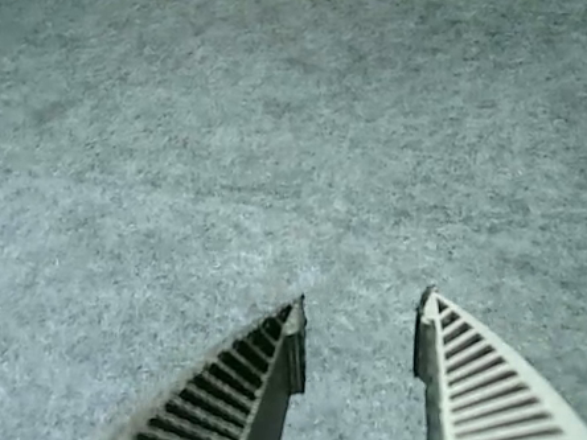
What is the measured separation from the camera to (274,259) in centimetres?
22.0

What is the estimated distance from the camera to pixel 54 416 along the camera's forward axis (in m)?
0.206

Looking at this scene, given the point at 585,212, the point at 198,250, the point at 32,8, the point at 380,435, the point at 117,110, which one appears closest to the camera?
the point at 380,435

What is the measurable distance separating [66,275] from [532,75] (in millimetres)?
202

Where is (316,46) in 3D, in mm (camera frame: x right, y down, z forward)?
(11, -81, 281)

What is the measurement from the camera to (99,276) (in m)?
0.234

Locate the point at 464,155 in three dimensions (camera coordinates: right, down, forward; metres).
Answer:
(0.066, -0.025, 0.226)

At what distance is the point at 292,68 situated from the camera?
0.908 feet

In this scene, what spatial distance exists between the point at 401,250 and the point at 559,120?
83 mm

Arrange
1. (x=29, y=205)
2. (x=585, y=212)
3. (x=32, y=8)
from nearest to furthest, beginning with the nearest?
1. (x=585, y=212)
2. (x=29, y=205)
3. (x=32, y=8)

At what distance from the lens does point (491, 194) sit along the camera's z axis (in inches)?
8.42

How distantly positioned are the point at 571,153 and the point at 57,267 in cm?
20.2

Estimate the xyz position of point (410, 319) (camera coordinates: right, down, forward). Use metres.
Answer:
(0.039, 0.033, 0.195)

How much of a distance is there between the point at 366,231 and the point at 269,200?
0.043 meters

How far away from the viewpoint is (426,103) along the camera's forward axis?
24.6 centimetres

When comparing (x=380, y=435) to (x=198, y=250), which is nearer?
(x=380, y=435)

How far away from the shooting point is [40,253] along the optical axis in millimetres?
248

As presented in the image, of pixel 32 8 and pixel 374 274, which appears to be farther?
pixel 32 8

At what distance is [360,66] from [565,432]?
0.211 m

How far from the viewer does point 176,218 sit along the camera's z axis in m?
0.242

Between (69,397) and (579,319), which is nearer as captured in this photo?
(579,319)

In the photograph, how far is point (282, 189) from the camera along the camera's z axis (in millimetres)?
238

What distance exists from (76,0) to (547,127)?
0.874 feet
